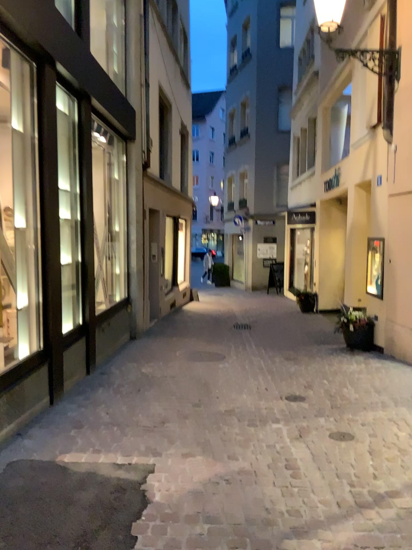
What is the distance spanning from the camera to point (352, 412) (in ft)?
13.0

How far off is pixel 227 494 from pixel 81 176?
3637mm

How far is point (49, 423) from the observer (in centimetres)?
358

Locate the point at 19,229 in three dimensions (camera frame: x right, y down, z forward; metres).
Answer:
(-1.58, -0.33, 3.88)

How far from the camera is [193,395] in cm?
436

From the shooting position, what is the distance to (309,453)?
3.18 meters

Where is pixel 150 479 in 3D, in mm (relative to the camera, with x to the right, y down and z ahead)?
(-332, 1268, 2748)

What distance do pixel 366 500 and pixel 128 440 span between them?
165 cm

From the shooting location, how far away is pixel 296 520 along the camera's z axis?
91.0 inches

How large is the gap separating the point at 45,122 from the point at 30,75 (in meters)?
0.38

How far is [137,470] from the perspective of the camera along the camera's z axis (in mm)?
2846

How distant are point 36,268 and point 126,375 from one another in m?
1.65

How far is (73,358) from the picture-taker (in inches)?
189

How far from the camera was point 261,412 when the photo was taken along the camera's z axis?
13.0 ft

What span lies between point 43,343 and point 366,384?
312 centimetres

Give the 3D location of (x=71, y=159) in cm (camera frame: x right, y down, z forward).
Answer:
(-139, -114, 471)

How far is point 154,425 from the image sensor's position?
3.60m
